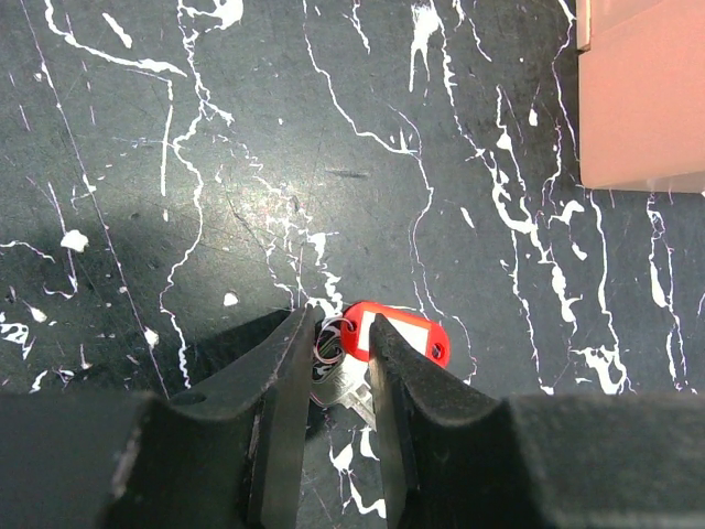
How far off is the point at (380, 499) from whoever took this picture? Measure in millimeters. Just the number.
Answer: 168
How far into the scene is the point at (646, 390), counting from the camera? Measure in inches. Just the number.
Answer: 9.1
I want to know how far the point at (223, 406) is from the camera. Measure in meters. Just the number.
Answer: 0.070
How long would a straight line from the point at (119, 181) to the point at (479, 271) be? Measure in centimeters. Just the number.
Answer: 14.0
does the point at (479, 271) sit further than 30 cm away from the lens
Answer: no
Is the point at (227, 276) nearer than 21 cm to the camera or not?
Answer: yes
